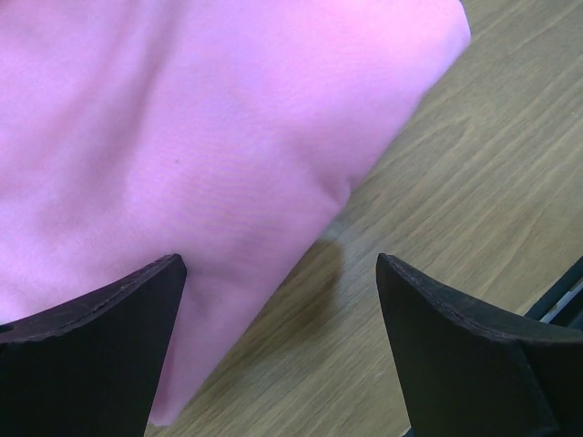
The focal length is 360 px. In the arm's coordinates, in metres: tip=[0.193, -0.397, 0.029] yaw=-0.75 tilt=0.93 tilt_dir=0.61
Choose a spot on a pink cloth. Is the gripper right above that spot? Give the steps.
Pink cloth: at (205, 131)
Going straight down, the gripper lands at: (279, 262)
Error right in the image ~ -0.030 m
Error up in the image ~ 0.053 m
Image right, in the arm's axes = (cos(yaw), sin(yaw)) = (cos(-0.75), sin(-0.75)) = (0.732, -0.682)
Image up, in the arm's axes = (-sin(yaw), cos(yaw)) = (0.682, 0.732)
Move = error right * image right + error up * image up = -0.030 * (0.732, -0.682) + 0.053 * (0.682, 0.732) = (0.014, 0.059) m
New position = tip + move = (0.193, -0.397) + (0.014, 0.059) = (0.207, -0.338) m
Length of the move = sqrt(0.014**2 + 0.059**2) = 0.061 m
Lined up (within 0.02 m)? 0.061 >= 0.02, so no
